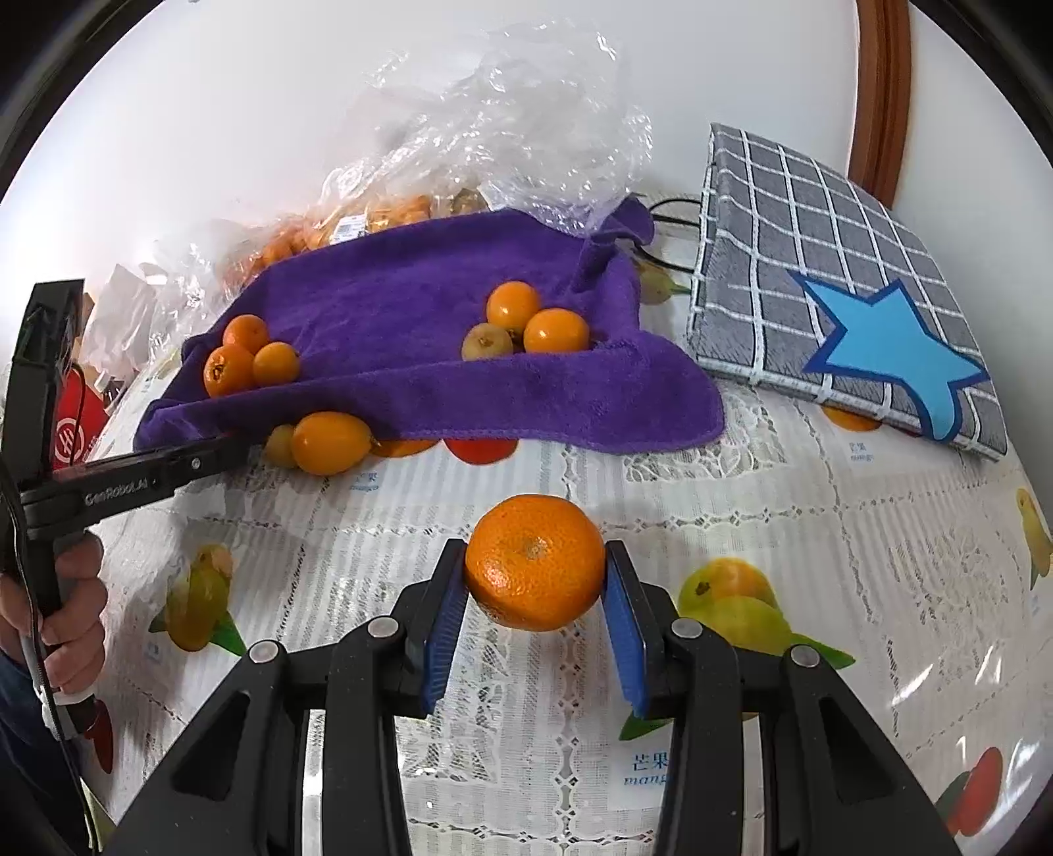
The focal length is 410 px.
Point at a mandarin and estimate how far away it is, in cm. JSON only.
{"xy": [535, 562], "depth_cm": 10.1}
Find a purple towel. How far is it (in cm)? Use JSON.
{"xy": [409, 316], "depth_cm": 26.1}
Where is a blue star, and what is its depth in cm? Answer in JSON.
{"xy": [840, 297], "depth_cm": 20.3}
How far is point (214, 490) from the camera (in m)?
0.195
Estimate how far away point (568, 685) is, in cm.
11.9
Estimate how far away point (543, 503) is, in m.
0.112
